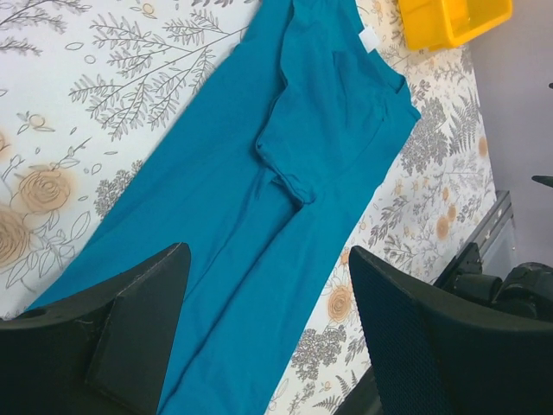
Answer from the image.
(1) depth from camera for the spot at pixel (149, 126)
A) 0.253 metres B) 0.116 metres C) 0.053 metres D) 0.554 metres
Solution: A
(2) depth from camera for the spot at pixel (109, 338)
A) 0.730 metres B) 0.164 metres C) 0.346 metres D) 0.078 metres
Solution: D
(3) depth from camera for the spot at pixel (193, 29)
A) 1.113 metres B) 0.552 metres C) 0.274 metres D) 0.136 metres
Solution: C
